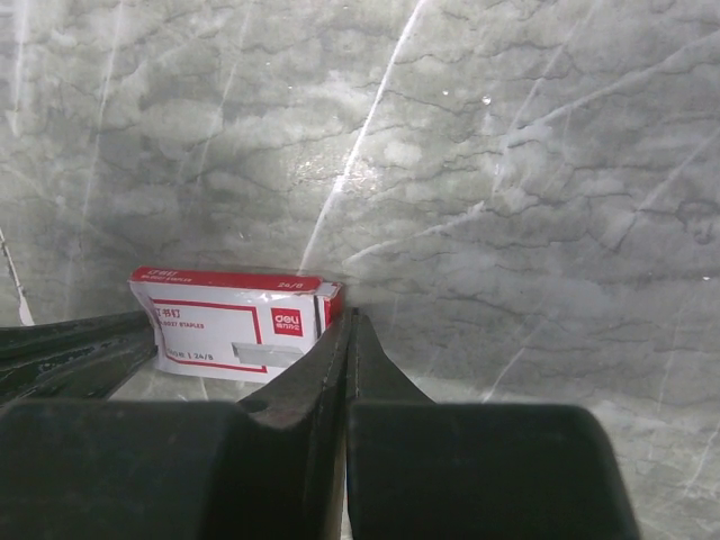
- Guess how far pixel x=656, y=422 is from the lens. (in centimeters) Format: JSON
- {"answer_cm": 14.2}
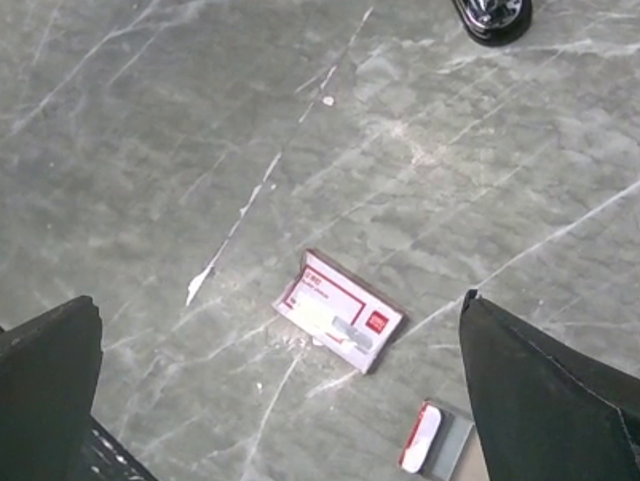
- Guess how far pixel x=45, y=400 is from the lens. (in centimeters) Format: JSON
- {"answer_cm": 11.6}
